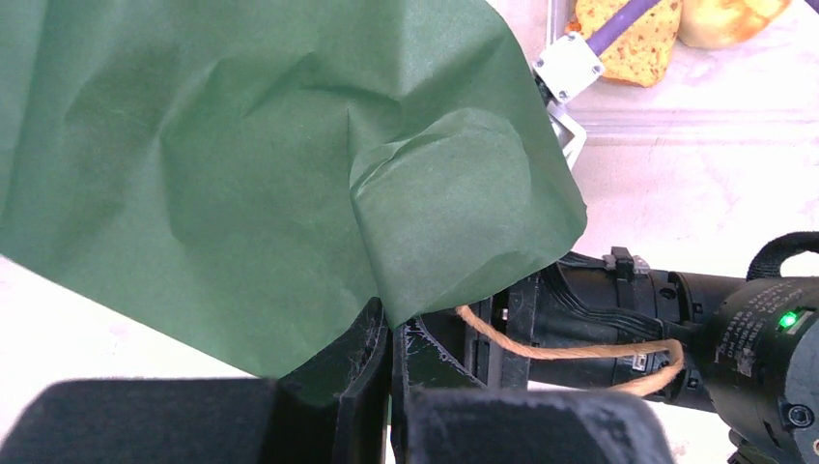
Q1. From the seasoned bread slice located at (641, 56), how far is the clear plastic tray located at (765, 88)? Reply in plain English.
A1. The Euclidean distance from the seasoned bread slice located at (641, 56) to the clear plastic tray located at (765, 88) measures 0.124 m.

